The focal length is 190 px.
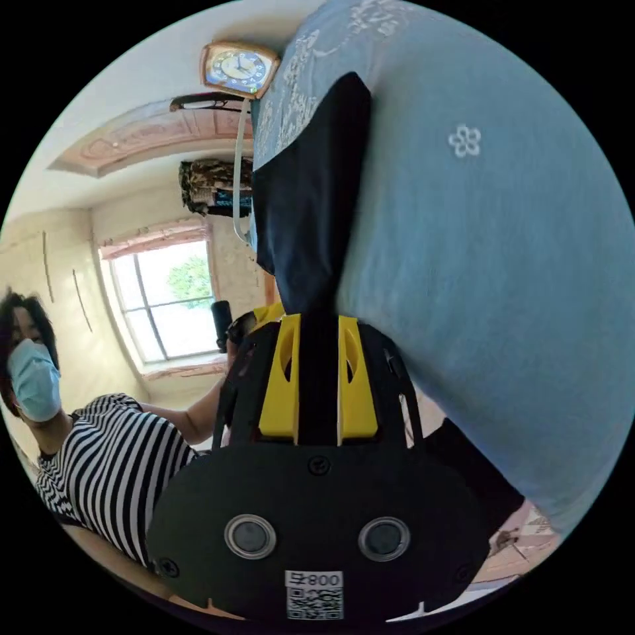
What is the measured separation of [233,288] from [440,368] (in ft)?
10.42

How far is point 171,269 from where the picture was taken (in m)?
2.32

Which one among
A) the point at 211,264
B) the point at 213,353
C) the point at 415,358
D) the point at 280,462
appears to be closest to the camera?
the point at 280,462

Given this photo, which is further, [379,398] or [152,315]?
[152,315]

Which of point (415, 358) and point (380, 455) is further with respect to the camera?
point (415, 358)

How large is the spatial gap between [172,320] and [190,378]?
117.0cm

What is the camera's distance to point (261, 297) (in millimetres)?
3138

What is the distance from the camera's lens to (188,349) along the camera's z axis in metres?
3.15

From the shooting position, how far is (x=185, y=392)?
308.3cm

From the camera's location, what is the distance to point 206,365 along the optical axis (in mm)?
3094

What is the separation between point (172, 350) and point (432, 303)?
13.620 ft

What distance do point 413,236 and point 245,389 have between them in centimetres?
10.6

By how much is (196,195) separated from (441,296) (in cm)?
224.8

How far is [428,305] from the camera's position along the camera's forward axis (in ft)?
0.26

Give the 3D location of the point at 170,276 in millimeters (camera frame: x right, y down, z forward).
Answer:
(-2317, -736, 2380)

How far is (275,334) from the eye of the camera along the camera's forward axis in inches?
4.02

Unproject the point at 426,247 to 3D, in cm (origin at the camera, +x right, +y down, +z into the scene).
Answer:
(5.2, -3.5, 7.4)

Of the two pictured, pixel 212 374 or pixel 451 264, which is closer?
pixel 451 264

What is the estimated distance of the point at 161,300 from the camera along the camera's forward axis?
2.50 meters

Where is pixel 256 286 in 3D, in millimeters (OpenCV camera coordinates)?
(-997, -619, 2995)

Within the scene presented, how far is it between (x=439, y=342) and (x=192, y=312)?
3.56m

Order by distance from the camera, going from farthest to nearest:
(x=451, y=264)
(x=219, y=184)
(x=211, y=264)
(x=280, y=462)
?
(x=211, y=264) → (x=219, y=184) → (x=451, y=264) → (x=280, y=462)

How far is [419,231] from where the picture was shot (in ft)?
0.25
